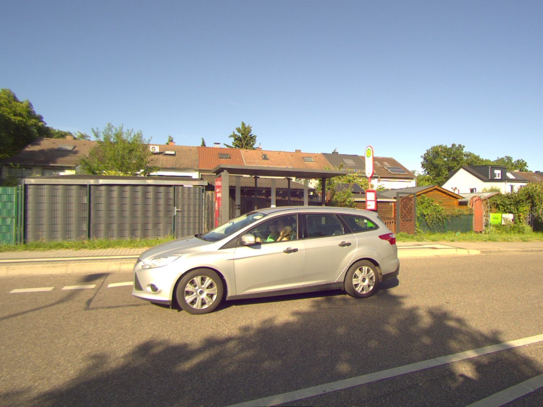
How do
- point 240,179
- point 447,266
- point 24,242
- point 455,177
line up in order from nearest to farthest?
point 447,266 < point 24,242 < point 240,179 < point 455,177

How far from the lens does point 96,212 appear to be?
10.7 meters

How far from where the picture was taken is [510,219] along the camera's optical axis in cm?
1819

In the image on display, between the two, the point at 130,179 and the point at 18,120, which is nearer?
the point at 130,179

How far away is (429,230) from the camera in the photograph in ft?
52.7

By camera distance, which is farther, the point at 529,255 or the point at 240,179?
the point at 240,179

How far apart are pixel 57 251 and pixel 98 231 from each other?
266 cm

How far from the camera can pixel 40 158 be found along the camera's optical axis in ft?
95.1

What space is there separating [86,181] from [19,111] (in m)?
31.9

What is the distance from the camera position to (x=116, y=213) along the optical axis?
35.9 ft

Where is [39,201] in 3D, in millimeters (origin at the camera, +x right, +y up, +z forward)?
(-6703, 59, 10093)

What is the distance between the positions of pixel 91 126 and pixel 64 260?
17.9m

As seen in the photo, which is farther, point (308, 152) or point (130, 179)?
point (308, 152)

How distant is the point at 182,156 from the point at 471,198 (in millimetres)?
26552

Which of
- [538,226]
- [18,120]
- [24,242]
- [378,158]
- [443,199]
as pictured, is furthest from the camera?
[378,158]

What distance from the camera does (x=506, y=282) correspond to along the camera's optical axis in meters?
6.38

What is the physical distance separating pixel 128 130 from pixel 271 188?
54.8 ft

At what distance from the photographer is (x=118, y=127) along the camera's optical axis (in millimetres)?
23756

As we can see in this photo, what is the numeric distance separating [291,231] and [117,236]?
7.21 meters

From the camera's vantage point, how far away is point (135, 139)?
76.5ft

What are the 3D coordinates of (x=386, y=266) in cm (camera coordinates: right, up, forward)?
(198, -103, 564)

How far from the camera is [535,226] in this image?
19729 mm

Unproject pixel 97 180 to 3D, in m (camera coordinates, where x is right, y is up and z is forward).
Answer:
(-5.40, 0.68, 10.75)
